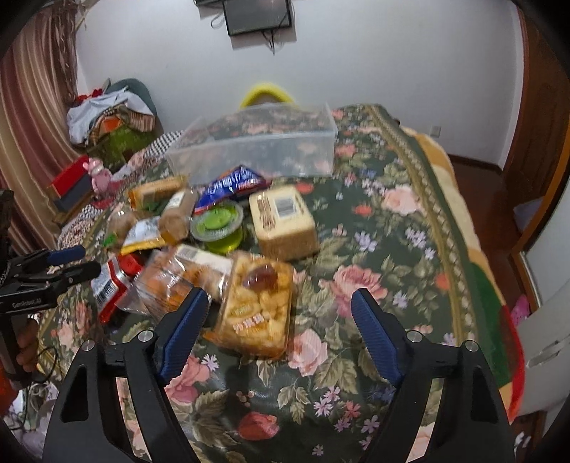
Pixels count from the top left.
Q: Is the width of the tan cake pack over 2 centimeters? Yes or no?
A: Yes.
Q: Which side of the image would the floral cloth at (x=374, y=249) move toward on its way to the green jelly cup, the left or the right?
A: Left.
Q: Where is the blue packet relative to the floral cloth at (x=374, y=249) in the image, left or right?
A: Left.
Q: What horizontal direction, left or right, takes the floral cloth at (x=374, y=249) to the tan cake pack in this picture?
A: Left.
